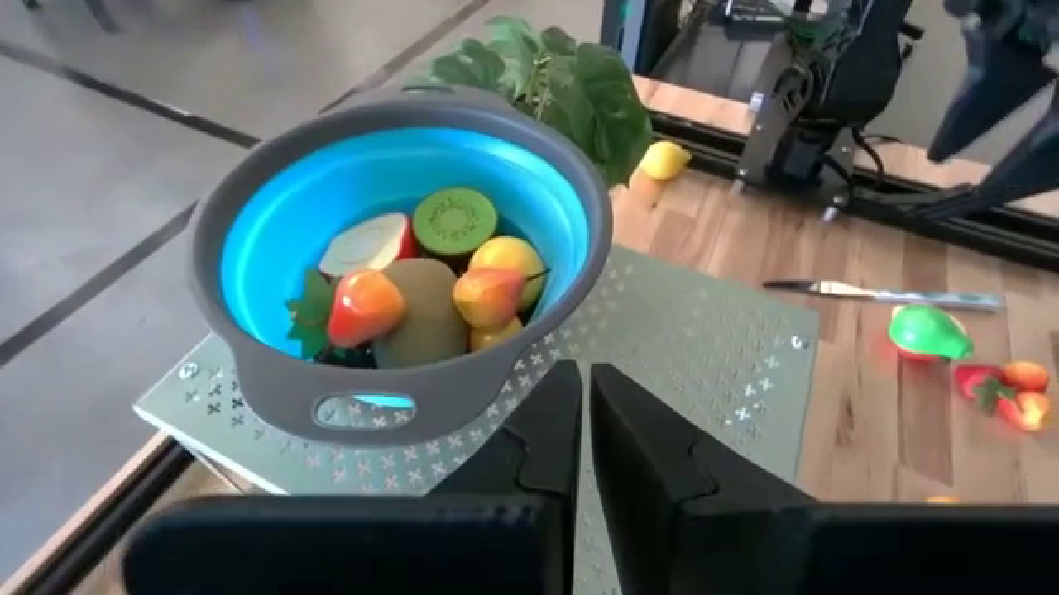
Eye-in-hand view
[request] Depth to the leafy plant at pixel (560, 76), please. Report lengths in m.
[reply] Approx. 0.375 m.
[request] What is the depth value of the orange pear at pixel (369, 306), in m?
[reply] Approx. 0.229 m.
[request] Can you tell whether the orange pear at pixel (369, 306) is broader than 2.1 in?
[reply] No.
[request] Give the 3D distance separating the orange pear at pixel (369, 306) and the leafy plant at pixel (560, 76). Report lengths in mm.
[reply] Approx. 234 mm.
